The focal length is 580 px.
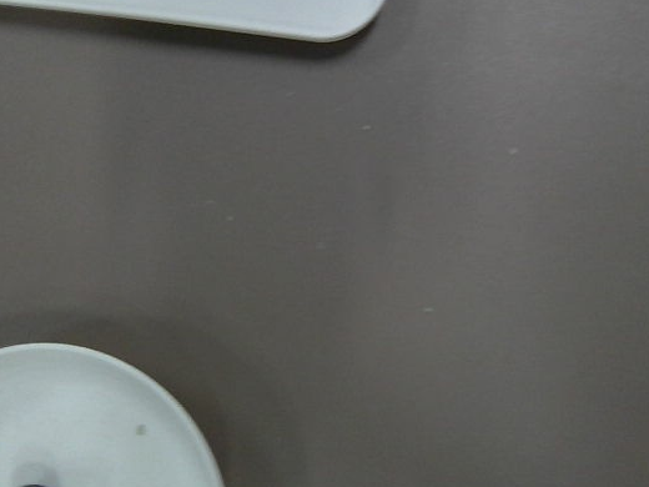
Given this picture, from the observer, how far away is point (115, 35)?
1.084ft

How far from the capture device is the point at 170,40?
327mm

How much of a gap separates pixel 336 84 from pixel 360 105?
0.058 feet

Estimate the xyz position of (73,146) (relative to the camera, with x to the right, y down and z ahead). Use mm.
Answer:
(-143, -55, 332)

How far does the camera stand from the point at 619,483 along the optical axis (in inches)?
11.67

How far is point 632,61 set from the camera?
0.980 ft

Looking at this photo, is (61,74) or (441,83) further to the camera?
(61,74)

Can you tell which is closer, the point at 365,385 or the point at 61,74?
the point at 365,385

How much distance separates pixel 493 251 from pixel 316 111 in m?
0.122

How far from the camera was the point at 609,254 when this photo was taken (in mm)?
299

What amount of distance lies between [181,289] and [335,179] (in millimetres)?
105

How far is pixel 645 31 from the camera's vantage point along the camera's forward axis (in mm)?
298

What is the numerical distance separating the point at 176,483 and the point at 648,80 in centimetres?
33.2

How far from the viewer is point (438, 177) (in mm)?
309

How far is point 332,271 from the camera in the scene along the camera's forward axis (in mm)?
314

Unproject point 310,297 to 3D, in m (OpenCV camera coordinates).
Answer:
(-0.008, 0.030, 0.315)

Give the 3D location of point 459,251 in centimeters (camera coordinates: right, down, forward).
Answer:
(7.2, 0.4, 30.7)

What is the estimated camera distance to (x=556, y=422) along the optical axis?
0.985 ft

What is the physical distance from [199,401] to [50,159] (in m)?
0.162

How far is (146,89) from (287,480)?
23.1cm
